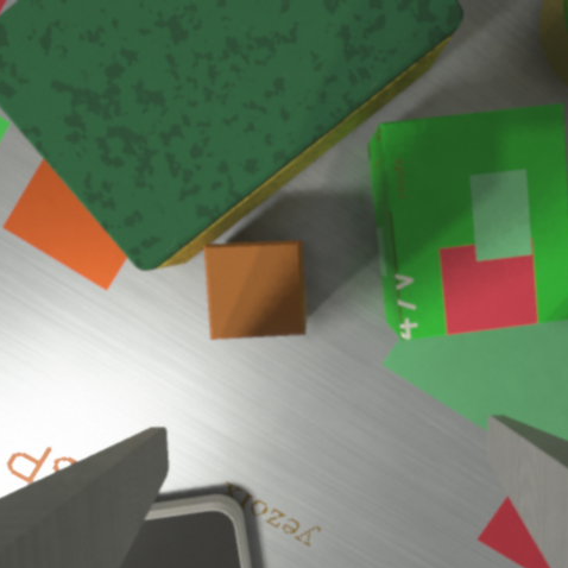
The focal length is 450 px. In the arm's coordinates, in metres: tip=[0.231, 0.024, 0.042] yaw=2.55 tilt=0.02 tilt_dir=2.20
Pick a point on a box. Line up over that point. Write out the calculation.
Box: at (473, 221)
Spot straight below the gripper: (325, 386)
Offset right in the picture ≈ 0.043 m
Offset up in the picture ≈ 0.058 m
Picture right, in the arm's axes = (cos(yaw), sin(yaw)) = (cos(2.55), sin(2.55)) = (-0.830, 0.558)
Picture up, in the arm's axes = (-sin(yaw), cos(yaw)) = (-0.558, -0.830)
Move = offset right × picture right + offset up × picture up = 0.043 × (-0.830, 0.558) + 0.058 × (-0.558, -0.830) = (-0.068, -0.024) m
New position = tip + move = (0.231, 0.024) + (-0.068, -0.024) = (0.163, 0.000) m
Length of the move = √((-0.068)² + (-0.024)²) = 0.072 m
Lined up before moving (within 0.02 m)? 0.072 ≥ 0.02, so no
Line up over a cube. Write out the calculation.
Cube: at (256, 289)
Spot straight below the gripper: (325, 386)
Offset right in the picture ≈ -0.020 m
Offset up in the picture ≈ 0.039 m
Picture right, in the arm's axes = (cos(yaw), sin(yaw)) = (cos(2.55), sin(2.55)) = (-0.830, 0.558)
Picture up, in the arm's axes = (-sin(yaw), cos(yaw)) = (-0.558, -0.830)
Move = offset right × picture right + offset up × picture up = -0.020 × (-0.830, 0.558) + 0.039 × (-0.558, -0.830) = (-0.005, -0.044) m
New position = tip + move = (0.231, 0.024) + (-0.005, -0.044) = (0.226, -0.020) m
Length of the move = √((-0.005)² + (-0.044)²) = 0.044 m
Lined up before moving (within 0.02 m)? 0.044 ≥ 0.02, so no
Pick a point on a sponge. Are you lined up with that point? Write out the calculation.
Sponge: at (196, 99)
Spot straight below the gripper: (325, 386)
Offset right in the picture ≈ -0.033 m
Offset up in the picture ≈ 0.091 m
Picture right, in the arm's axes = (cos(yaw), sin(yaw)) = (cos(2.55), sin(2.55)) = (-0.830, 0.558)
Picture up, in the arm's axes = (-sin(yaw), cos(yaw)) = (-0.558, -0.830)
Move = offset right × picture right + offset up × picture up = -0.033 × (-0.830, 0.558) + 0.091 × (-0.558, -0.830) = (-0.023, -0.094) m
New position = tip + move = (0.231, 0.024) + (-0.023, -0.094) = (0.208, -0.070) m
Length of the move = √((-0.023)² + (-0.094)²) = 0.097 m
Lined up (within 0.02 m)? 0.097 ≥ 0.02, so no
